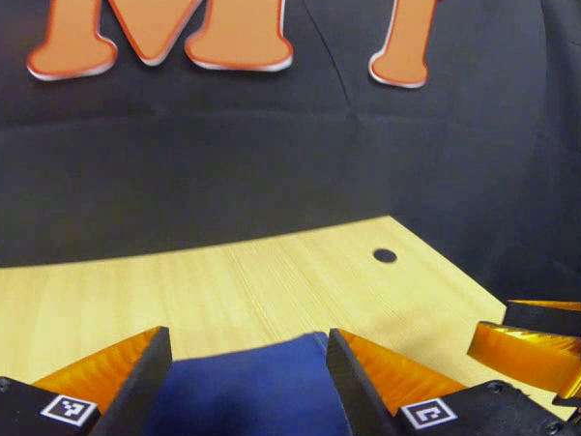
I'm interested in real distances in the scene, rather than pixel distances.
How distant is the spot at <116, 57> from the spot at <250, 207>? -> 353 mm.
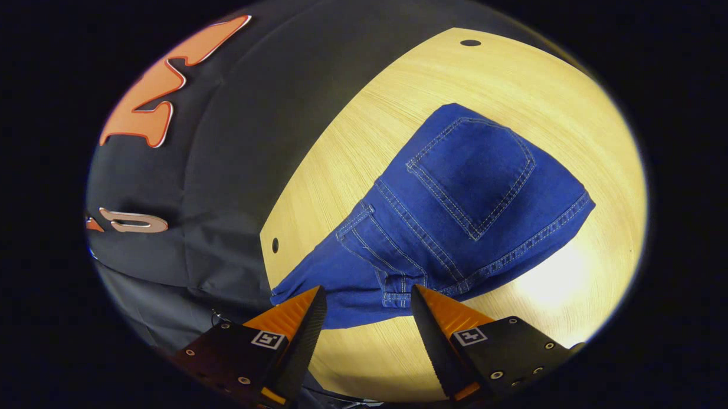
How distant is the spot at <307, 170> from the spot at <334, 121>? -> 166 mm.
